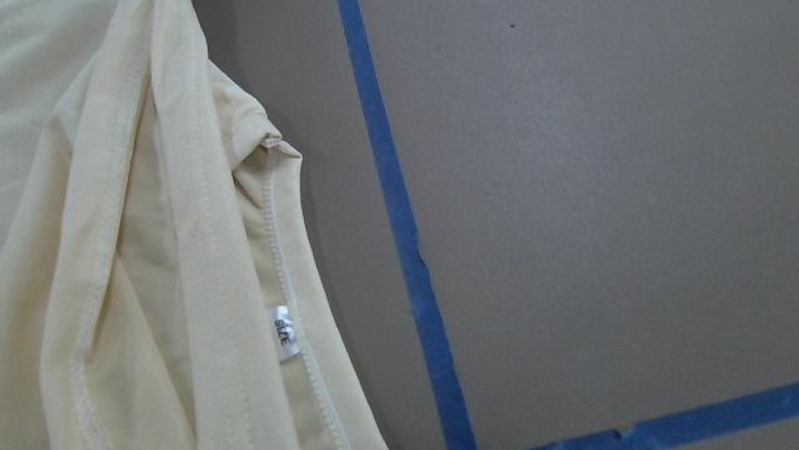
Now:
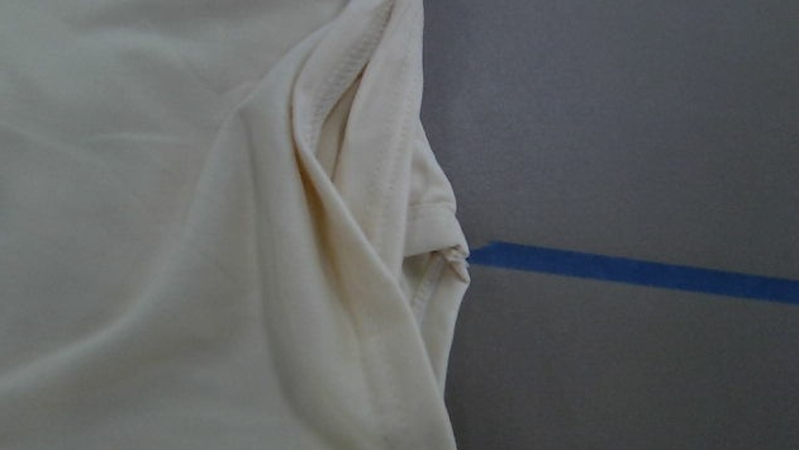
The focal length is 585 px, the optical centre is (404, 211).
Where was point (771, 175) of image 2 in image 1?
out of view
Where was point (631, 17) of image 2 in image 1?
out of view
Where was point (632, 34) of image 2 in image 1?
out of view
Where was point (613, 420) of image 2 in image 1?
out of view
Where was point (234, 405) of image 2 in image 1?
out of view
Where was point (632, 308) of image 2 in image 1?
out of view
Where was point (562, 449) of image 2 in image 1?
out of view
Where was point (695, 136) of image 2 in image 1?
out of view
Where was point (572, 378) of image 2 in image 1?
out of view
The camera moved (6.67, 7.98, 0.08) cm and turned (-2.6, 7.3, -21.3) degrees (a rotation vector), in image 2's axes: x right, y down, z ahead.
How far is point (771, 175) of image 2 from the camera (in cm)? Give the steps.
In image 1: out of view, so can't triangulate
Depth by eye ≈ 25.2 cm
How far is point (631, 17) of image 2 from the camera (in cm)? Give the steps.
In image 1: out of view, so can't triangulate
Depth by eye ≈ 27.5 cm
